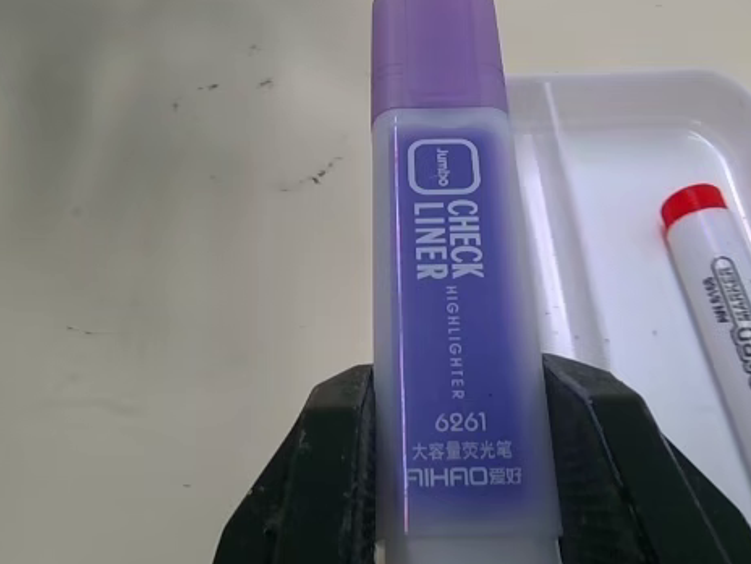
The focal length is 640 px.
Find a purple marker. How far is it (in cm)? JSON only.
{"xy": [452, 299], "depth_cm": 9.2}
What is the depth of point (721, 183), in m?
0.17
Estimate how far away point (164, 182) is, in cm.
17.9
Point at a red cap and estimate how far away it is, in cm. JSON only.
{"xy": [693, 206], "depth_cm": 15.1}
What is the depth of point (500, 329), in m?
0.09
